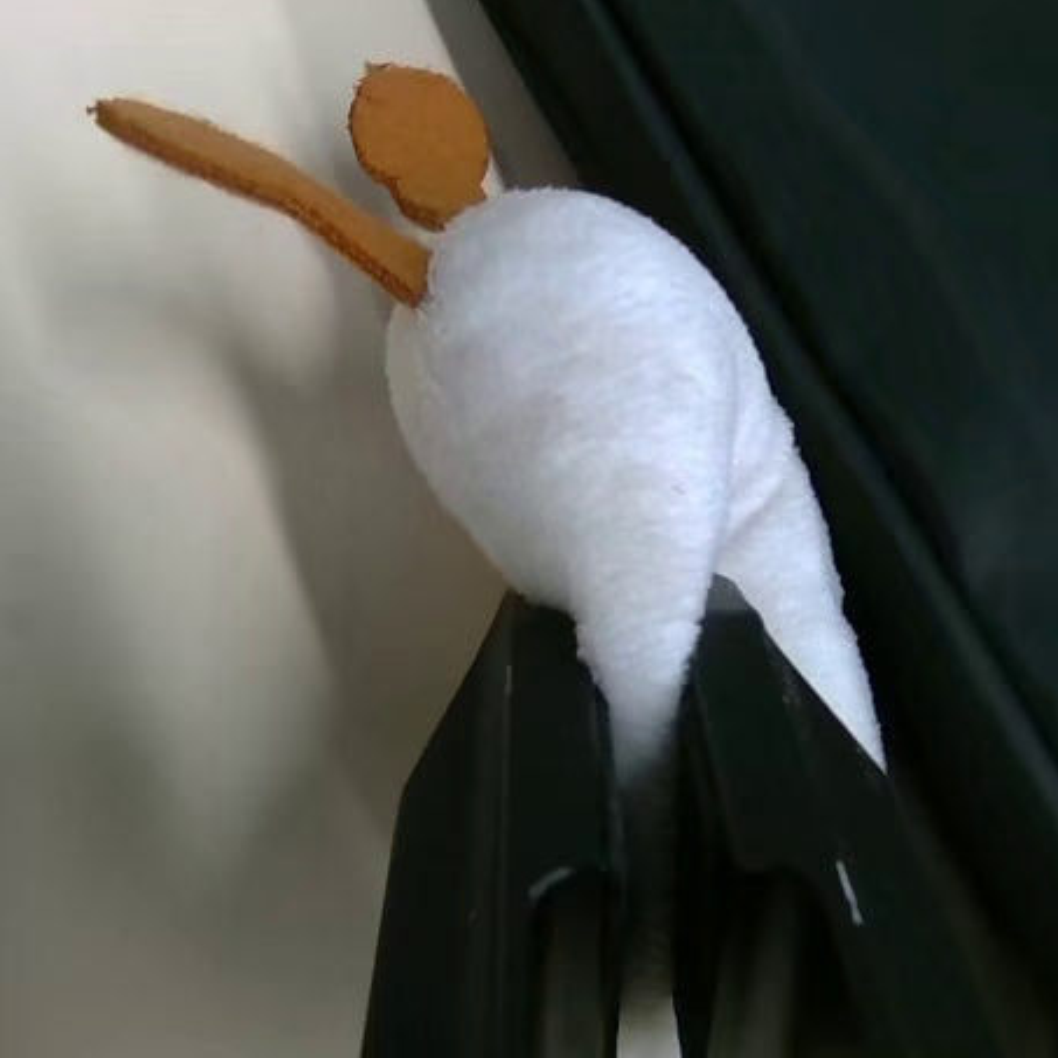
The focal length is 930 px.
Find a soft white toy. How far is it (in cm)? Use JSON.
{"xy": [585, 405], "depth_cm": 7.6}
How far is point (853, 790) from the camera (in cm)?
6.2
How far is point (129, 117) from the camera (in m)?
0.085
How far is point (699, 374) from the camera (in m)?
0.078
